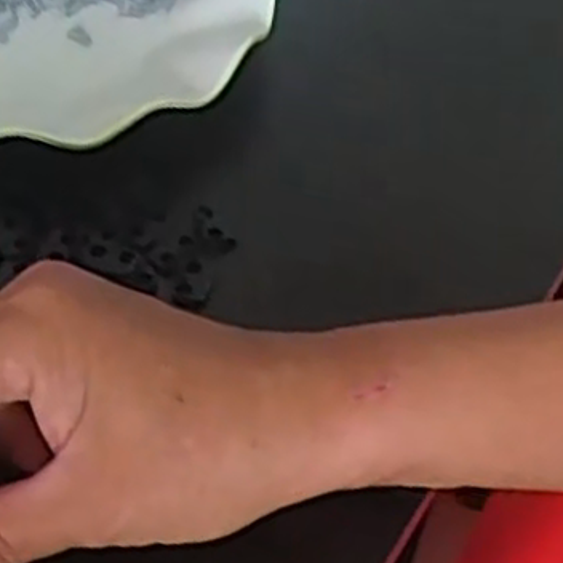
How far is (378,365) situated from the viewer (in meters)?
0.300

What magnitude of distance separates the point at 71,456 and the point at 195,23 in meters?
0.235

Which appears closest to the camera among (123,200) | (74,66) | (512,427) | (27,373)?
(27,373)

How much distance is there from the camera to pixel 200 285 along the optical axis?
15.16 inches

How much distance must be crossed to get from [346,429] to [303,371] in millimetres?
18

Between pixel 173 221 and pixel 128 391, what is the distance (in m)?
0.134

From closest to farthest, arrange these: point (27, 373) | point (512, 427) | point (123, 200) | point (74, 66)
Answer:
1. point (27, 373)
2. point (512, 427)
3. point (123, 200)
4. point (74, 66)

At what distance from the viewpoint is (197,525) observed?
0.288 m

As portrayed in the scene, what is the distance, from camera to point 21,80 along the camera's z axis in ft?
1.471

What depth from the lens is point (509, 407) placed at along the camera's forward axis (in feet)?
0.991

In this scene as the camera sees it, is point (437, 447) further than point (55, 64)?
No

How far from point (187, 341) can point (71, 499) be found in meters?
0.049

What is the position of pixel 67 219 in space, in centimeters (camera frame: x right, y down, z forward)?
(-7.3, -2.1, 39.4)

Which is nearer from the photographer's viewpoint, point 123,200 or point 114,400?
point 114,400

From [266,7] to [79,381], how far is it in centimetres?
22.8

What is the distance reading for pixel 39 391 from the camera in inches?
10.83

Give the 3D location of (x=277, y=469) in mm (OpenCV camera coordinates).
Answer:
(-1, 47, 286)

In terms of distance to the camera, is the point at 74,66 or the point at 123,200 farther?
the point at 74,66

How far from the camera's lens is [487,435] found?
30.4 centimetres

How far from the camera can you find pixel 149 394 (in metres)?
0.278

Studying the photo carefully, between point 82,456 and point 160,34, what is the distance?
0.232m

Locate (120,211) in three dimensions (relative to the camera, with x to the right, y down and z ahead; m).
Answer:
(-0.055, -0.024, 0.398)

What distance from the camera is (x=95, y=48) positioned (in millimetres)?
461
